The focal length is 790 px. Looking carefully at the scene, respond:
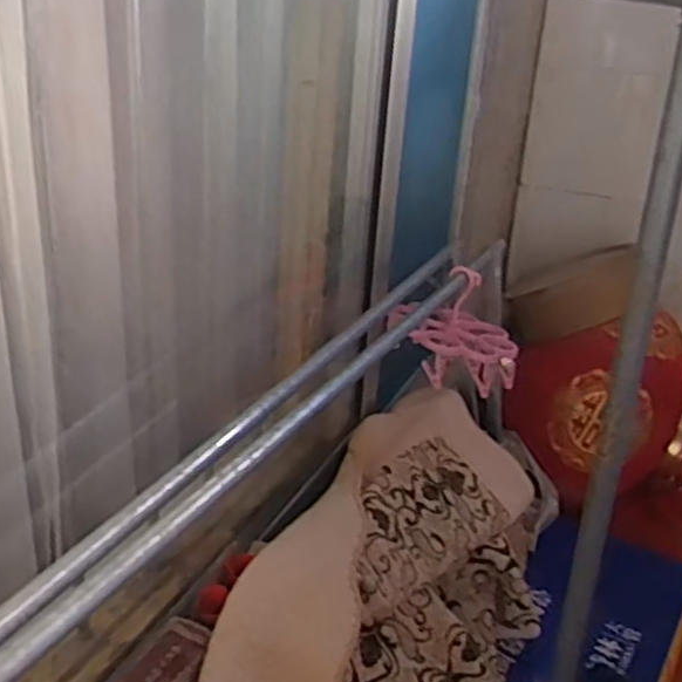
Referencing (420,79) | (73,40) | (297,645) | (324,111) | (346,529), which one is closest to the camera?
(297,645)

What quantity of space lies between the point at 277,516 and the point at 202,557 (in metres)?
0.121

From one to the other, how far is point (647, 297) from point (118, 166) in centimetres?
78.7

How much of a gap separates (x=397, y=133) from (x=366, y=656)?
81.4 centimetres

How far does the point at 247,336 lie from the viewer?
4.640 ft

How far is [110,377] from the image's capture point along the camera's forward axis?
1.240m

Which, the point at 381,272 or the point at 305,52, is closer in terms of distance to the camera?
the point at 305,52

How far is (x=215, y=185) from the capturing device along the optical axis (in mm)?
1324

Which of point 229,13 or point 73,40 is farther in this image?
point 229,13

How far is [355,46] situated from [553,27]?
1684mm

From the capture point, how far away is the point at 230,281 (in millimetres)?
1373

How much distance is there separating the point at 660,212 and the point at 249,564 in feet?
2.270

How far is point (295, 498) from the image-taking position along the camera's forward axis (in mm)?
1204

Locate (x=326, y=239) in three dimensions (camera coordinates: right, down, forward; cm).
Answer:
(-2.5, -17.3, 136.2)

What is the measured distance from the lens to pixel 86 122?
1.088 meters

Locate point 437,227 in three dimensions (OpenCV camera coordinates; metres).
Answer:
(0.201, -0.235, 1.650)

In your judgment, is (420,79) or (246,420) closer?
(246,420)

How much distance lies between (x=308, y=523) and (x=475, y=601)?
17.40 inches

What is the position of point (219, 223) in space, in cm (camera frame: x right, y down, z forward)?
(-20.3, -19.7, 133.7)

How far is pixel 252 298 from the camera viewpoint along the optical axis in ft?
4.586

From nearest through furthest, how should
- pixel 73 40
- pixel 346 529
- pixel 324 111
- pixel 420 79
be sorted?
pixel 73 40
pixel 346 529
pixel 324 111
pixel 420 79

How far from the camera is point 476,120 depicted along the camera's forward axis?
1.674m

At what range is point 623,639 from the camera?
149.4 cm
